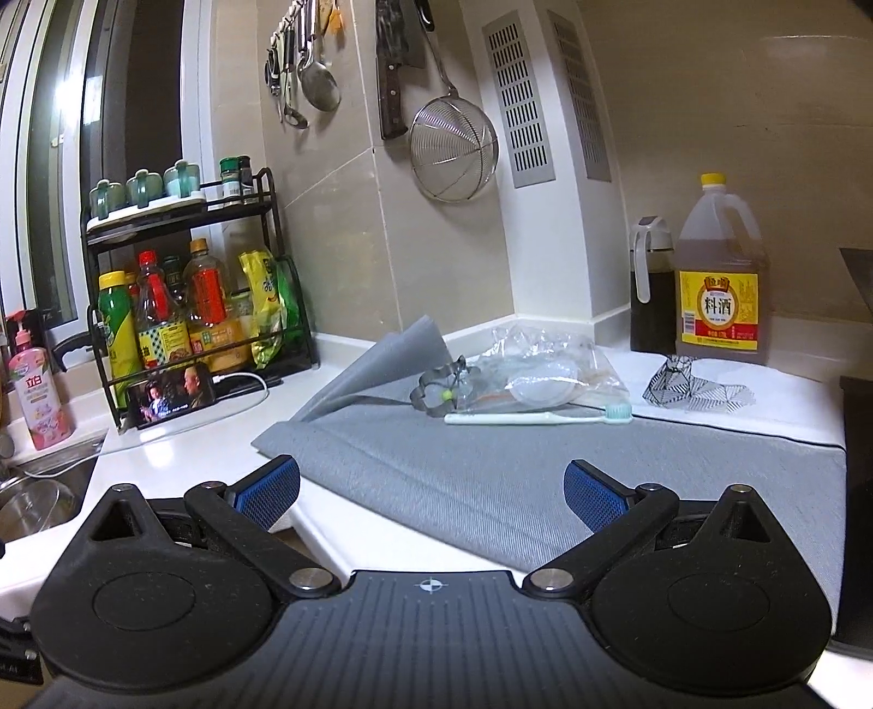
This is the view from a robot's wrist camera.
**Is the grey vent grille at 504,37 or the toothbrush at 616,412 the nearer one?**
The toothbrush.

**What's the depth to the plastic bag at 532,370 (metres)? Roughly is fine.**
0.42 metres.

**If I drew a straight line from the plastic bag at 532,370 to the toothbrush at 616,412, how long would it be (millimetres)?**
100 millimetres.

